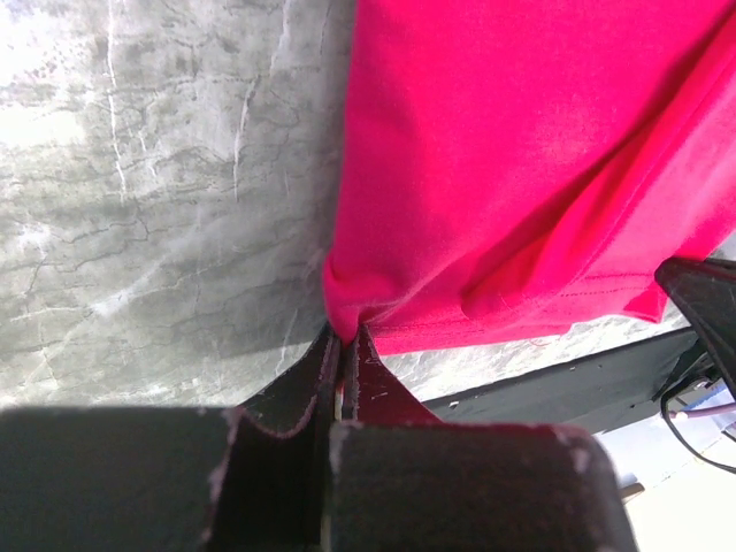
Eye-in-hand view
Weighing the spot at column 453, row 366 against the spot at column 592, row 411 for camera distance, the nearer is the spot at column 453, row 366.
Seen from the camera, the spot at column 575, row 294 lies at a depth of 18.9 cm.
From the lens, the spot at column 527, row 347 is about 21.5 cm away.
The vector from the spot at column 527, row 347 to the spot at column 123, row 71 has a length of 19.5 cm.
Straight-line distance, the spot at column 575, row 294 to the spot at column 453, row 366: 6.0 cm.
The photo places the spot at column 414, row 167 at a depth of 11.5 cm.
